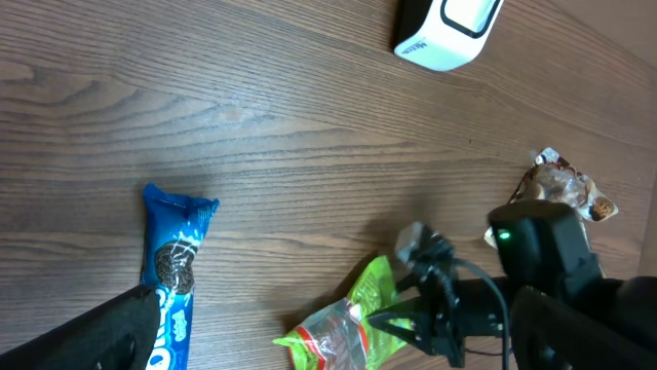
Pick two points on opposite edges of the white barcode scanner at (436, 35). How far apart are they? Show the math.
True size: about 10.0 cm
Opposite edges: (396, 35), (488, 35)
Size in pixels = 488 - 396 = 92 px
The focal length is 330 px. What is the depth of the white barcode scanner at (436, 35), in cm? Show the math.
Depth = focal length * true size / size in pixels = 330 * 10.0 / 92 = 35.9 cm
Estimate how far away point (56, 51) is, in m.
0.247
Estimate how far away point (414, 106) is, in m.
0.415
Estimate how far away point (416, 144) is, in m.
0.424
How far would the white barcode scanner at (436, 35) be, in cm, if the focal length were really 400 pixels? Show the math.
Depth = focal length * true size / size in pixels = 400 * 10.0 / 92 = 43.5 cm
